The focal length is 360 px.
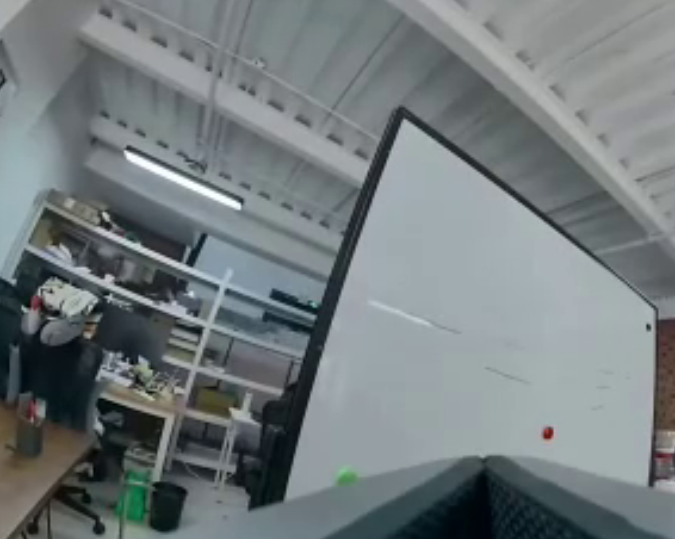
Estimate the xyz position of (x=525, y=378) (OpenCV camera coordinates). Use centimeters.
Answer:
(40.5, 25.2, 71.2)

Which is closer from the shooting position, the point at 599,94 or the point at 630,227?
the point at 599,94

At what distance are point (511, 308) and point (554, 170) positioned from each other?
2258mm

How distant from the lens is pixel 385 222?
0.65m

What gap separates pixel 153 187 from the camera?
4.70 metres

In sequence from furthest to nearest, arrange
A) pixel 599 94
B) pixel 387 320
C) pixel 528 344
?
pixel 599 94 > pixel 528 344 > pixel 387 320

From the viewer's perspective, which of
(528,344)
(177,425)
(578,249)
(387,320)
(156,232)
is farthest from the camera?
(156,232)

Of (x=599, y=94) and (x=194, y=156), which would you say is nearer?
(x=599, y=94)

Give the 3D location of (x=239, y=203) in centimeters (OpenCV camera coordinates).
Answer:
(-100.4, -65.4, 385.8)

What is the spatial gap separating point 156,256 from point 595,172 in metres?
4.24

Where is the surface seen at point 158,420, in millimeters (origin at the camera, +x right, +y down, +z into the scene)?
(-1947, 1528, 3802)

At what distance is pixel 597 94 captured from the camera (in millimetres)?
1641

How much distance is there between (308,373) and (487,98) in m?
2.22

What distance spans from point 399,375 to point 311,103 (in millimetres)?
2678

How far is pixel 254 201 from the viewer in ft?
15.44

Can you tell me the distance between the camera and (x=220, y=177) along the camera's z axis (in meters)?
4.60

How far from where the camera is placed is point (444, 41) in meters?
1.61

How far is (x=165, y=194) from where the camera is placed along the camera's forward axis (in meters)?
4.74

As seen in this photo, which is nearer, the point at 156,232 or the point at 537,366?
the point at 537,366

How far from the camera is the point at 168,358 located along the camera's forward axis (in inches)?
148.48

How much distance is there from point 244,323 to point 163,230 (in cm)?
215.8

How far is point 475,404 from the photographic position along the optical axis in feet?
2.11

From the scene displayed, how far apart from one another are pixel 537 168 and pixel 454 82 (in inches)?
39.14
